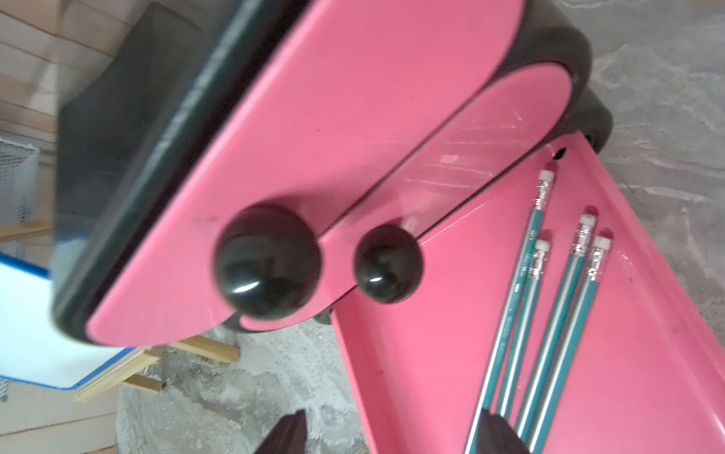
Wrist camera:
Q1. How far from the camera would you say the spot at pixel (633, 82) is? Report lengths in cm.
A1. It's about 17.8 cm away.

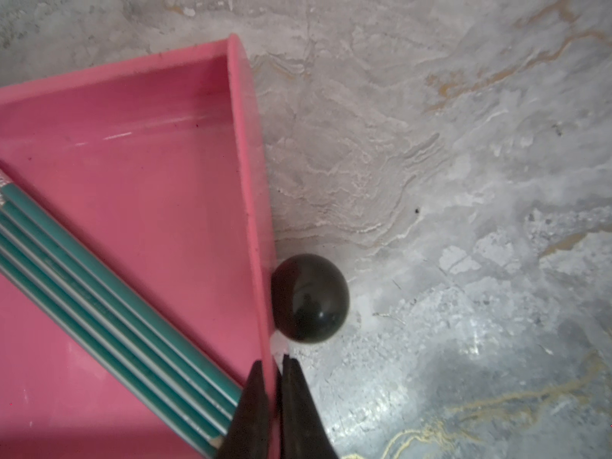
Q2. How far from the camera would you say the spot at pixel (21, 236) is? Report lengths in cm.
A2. It's about 11.4 cm away.

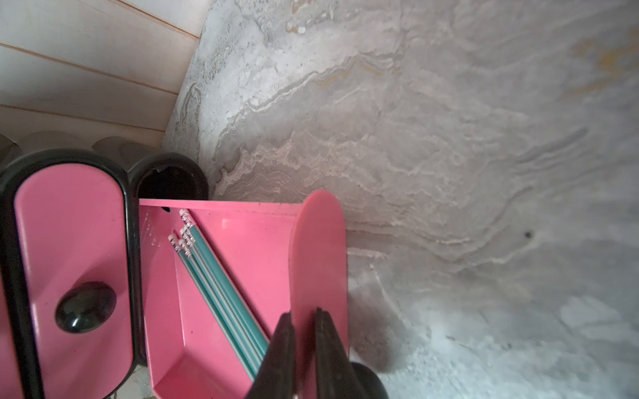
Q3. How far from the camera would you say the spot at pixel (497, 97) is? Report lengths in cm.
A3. It's about 7.8 cm away.

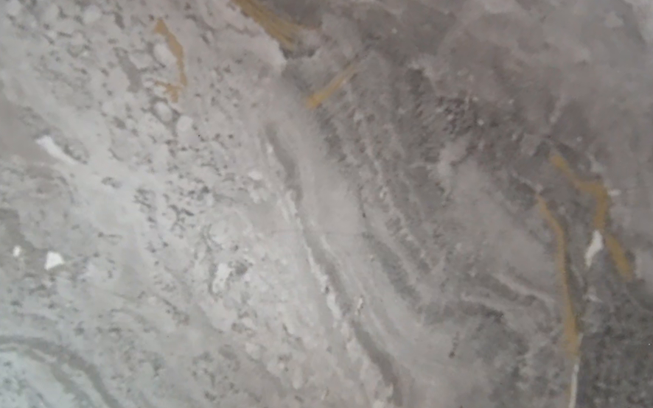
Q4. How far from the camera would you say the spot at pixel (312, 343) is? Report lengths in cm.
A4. It's about 9.7 cm away.

